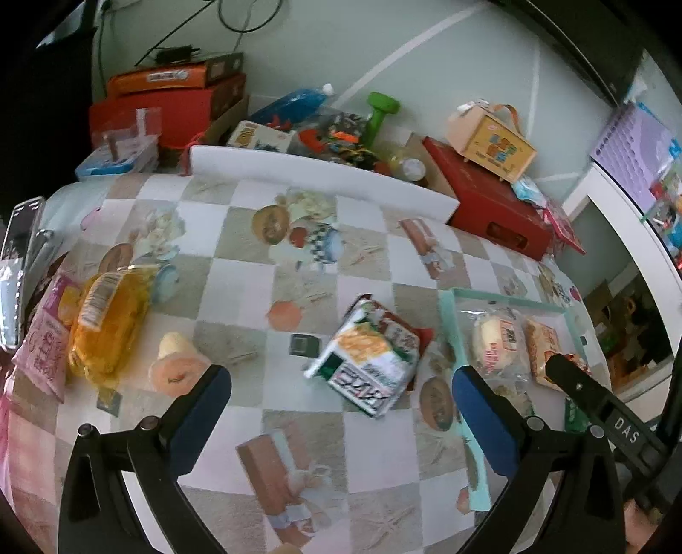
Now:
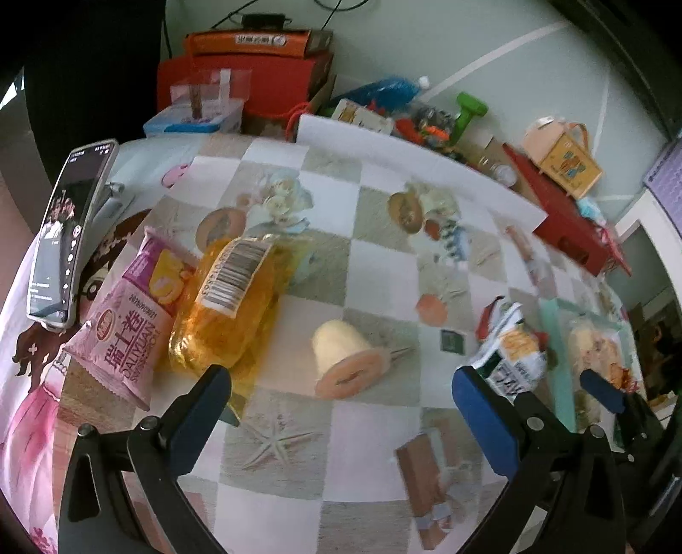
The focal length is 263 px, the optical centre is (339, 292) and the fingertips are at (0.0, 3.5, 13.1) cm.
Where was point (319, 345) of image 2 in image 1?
[160, 352]
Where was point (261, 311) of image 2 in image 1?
[124, 326]
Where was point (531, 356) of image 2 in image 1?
[383, 356]
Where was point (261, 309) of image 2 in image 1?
[123, 324]
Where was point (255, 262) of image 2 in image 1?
[112, 290]
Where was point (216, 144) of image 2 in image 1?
[119, 187]
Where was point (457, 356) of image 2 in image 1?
[307, 359]
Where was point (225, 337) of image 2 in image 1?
[94, 346]
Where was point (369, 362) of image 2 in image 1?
[187, 364]
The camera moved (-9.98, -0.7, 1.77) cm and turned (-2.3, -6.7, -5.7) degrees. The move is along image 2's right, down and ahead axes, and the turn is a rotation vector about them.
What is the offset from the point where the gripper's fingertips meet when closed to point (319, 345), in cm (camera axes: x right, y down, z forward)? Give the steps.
Same point in image 1: (160, 352)
Lens distortion: too large to triangulate
Depth ≈ 14.6 cm
Right of the camera = (x - centre x) * depth / focal length = (319 - 339) * 14.6 / 263 = -1.1 cm
Down from the camera = (y - centre y) * depth / focal length = (345 - 292) * 14.6 / 263 = 2.9 cm
Offset = (right, down, depth) - fingertips = (-1.1, 2.9, 14.6) - (0.0, 3.5, 13.1) = (-1.1, -0.6, 1.5) cm
Would the fingertips close on that exact spot? no
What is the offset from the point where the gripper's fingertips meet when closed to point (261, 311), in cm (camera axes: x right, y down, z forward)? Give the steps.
Same point in image 1: (124, 326)
Lens distortion: too large to triangulate
Depth ≈ 14.2 cm
Right of the camera = (x - centre x) * depth / focal length = (261 - 339) * 14.2 / 263 = -4.2 cm
Down from the camera = (y - centre y) * depth / focal length = (311 - 292) * 14.2 / 263 = 1.0 cm
Offset = (right, down, depth) - fingertips = (-4.2, 1.0, 14.2) - (0.0, 3.5, 13.1) = (-4.2, -2.5, 1.1) cm
Would the fingertips close on that exact spot? no
